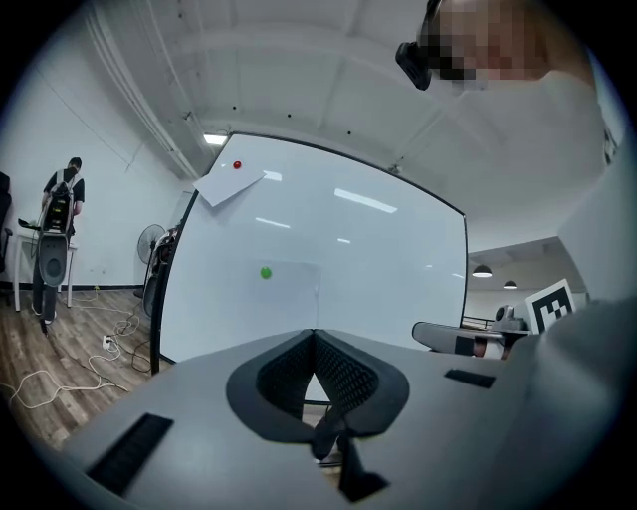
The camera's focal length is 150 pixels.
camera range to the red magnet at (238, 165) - 17 inches
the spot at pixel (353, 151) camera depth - 100 inches
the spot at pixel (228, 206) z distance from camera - 16 inches
